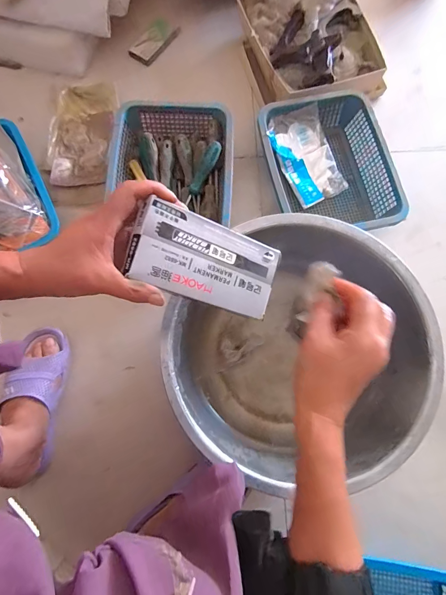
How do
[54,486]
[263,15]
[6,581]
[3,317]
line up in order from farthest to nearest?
[263,15]
[3,317]
[54,486]
[6,581]

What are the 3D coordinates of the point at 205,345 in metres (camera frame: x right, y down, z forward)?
(-0.030, 0.084, 0.559)

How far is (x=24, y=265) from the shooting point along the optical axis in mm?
269

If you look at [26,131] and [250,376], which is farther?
[26,131]

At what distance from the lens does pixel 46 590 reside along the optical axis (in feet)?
0.560

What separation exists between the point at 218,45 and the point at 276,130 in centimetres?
28.8

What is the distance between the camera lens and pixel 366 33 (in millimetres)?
682

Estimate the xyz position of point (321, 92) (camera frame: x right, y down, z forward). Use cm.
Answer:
(19.1, -39.9, 62.5)

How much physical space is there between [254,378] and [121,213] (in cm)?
38.3

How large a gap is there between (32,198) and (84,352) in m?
0.292

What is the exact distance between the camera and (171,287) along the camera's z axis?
0.976ft

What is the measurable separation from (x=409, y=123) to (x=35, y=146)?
2.790 ft

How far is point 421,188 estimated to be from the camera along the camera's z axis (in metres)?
0.667

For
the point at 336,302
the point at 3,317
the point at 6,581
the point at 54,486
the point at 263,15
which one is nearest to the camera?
the point at 6,581

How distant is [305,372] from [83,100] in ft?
2.395

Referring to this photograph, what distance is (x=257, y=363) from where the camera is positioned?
566 millimetres

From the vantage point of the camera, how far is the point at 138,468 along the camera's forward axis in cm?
52.2

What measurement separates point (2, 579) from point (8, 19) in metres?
0.912

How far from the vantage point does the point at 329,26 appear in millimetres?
682

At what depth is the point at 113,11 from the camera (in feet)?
2.167

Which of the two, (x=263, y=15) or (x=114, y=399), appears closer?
(x=114, y=399)

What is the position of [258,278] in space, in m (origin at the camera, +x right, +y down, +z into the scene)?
(0.037, -0.020, 0.338)

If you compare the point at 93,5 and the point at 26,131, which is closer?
the point at 93,5
